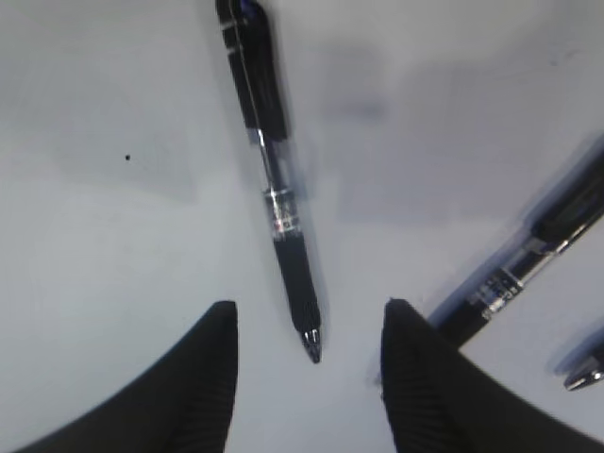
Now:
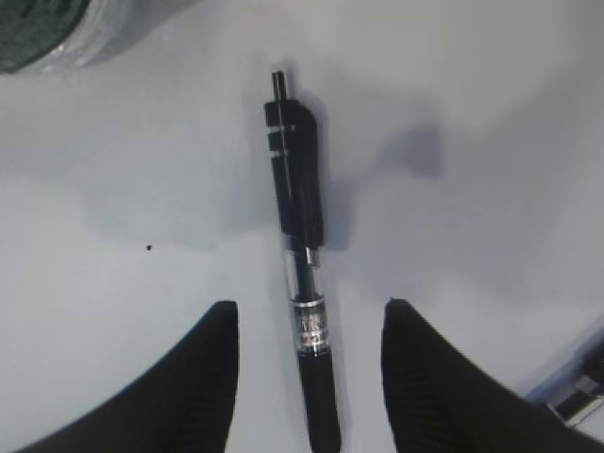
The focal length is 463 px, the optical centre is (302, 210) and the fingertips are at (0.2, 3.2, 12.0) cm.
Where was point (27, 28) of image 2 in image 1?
out of view
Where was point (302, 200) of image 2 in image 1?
[262, 95]
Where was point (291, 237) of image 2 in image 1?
[255, 131]
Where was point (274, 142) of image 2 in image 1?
[228, 39]
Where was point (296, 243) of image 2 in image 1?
[261, 136]
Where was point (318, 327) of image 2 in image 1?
[289, 213]
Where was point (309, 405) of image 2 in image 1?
[287, 285]
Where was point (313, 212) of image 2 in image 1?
[273, 106]
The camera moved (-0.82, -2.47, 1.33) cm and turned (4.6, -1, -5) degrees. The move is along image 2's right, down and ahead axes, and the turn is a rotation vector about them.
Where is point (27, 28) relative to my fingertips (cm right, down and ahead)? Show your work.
Match in image 1: out of view, so can't triangulate
Depth: about 10.8 cm
Right of the camera = (x - centre x) * depth / focal length = (27 - 302) * 10.8 / 463 = -6.4 cm
Down from the camera = (y - centre y) * depth / focal length = (28 - 210) * 10.8 / 463 = -4.2 cm
From the fingertips = (right, down, depth) - fingertips = (-6.4, -4.2, 10.8) - (0.2, 3.2, 12.0) = (-6.6, -7.4, -1.2) cm
Would the fingertips close on that exact spot? no
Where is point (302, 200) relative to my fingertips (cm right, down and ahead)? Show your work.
Match in image 1: (262, 95)
Lens distortion: small
Corrected for the turn = (262, 95) rotated by (-4.6, 1, 5) degrees = (279, 131)
Disparity in y = 131 - 200 = -69 px
Pixels from centre = 131 - 210 = -79 px
Depth = (focal length * move down - pixels from centre * move ahead) / disparity = (463 * (-2.47) - (-79) * 1.33) / (-69) = (-1143.61 - (-105.07)) / (-69) = -1038.54 / (-69) = 15.1 cm
Right of the camera = (x - centre x) * depth / focal length = (302 - 302) * 15.1 / 463 = 0.0 cm
Down from the camera = (y - centre y) * depth / focal length = (200 - 210) * 15.1 / 463 = -0.3 cm
From the fingertips = (right, down, depth) - fingertips = (0.0, -0.3, 15.1) - (0.2, 3.2, 12.0) = (-0.2, -3.5, 3.1) cm
Would the fingertips close on that exact spot? no
